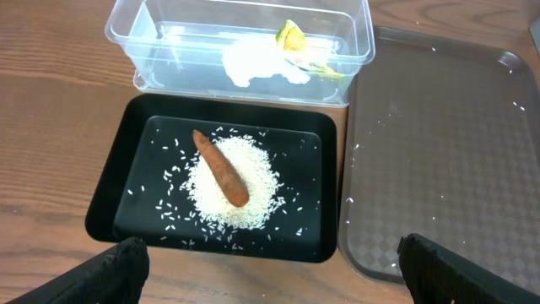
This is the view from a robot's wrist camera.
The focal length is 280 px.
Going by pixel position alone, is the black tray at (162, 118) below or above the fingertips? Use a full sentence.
In the photo, the black tray at (162, 118) is above the fingertips.
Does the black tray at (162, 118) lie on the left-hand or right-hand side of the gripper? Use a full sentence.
With the gripper as reference, the black tray at (162, 118) sits to the left.
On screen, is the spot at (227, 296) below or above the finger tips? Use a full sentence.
In the photo, the spot at (227, 296) is below the finger tips.
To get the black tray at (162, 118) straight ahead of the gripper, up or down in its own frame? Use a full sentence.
To aim directly at the black tray at (162, 118), the end effector must shift, in its own frame, down.
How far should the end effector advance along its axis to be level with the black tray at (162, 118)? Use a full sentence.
The axial distance from the jaws to the black tray at (162, 118) is 0.30 meters.
